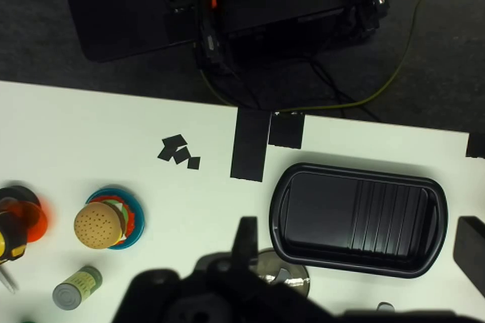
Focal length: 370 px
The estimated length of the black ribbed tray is 25.5 cm.
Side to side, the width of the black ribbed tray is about 15.0 cm.
